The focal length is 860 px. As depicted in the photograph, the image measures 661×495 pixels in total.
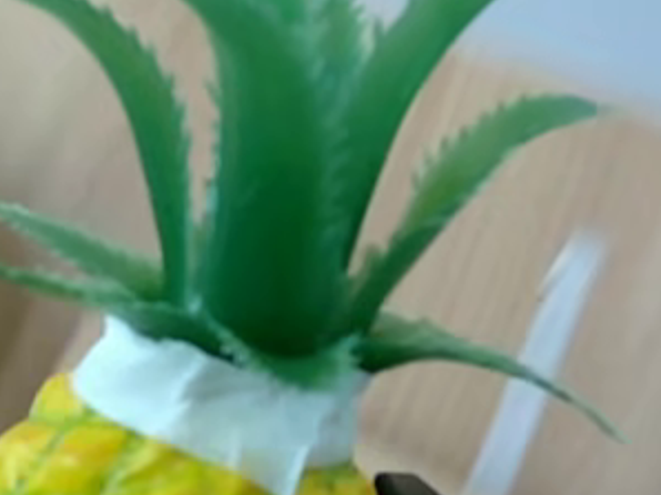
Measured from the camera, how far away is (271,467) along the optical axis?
0.096m

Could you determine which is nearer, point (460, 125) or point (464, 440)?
point (464, 440)

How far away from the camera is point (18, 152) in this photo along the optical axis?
32.0 cm

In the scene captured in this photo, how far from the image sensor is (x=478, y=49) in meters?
0.328

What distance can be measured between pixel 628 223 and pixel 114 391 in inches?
9.89

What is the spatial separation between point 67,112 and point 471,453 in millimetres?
195

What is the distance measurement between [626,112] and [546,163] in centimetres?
3.6

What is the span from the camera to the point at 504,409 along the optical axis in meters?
0.287

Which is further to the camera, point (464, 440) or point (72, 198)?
point (72, 198)

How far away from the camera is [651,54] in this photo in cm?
30.5

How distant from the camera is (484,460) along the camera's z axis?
0.281 meters

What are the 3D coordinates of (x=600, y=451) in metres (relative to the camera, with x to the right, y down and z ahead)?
(0.086, 0.066, 0.283)

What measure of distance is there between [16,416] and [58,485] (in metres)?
0.209

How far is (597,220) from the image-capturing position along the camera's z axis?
0.313 meters

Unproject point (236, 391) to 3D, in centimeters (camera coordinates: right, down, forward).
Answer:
(-1.1, 1.6, 9.7)

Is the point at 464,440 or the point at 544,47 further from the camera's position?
the point at 544,47

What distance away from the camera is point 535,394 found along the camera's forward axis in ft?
0.950

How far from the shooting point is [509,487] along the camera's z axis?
278mm

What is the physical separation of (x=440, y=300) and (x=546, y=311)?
36mm

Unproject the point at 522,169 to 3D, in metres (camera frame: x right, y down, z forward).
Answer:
(0.068, -0.028, 0.320)

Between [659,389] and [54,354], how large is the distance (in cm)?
20.4
